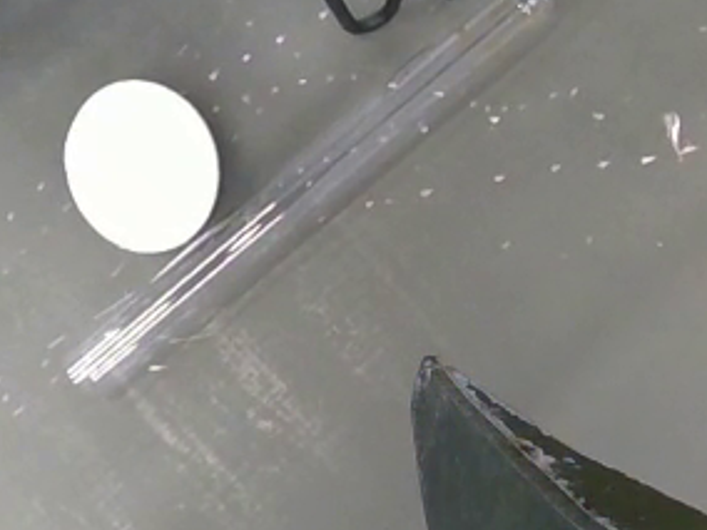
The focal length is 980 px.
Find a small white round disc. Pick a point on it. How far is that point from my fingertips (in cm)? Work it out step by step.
Where the fingertips would meet: pixel (191, 392), depth ≈ 14.9 cm
Small white round disc: pixel (143, 165), depth ≈ 29.7 cm
Ahead = object depth - fingertip depth = 29.7 - 14.9 = 14.8 cm
Right of the fingertips ≈ -1.8 cm
Down from the fingertips ≈ -4.9 cm
Distance = √(ahead² + right² + down²) = √(14.8² + (-1.8)² + (-4.9)²) = 15.7 cm
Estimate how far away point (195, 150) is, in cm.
28.7
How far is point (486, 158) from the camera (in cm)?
28.4
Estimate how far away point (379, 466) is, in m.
0.277
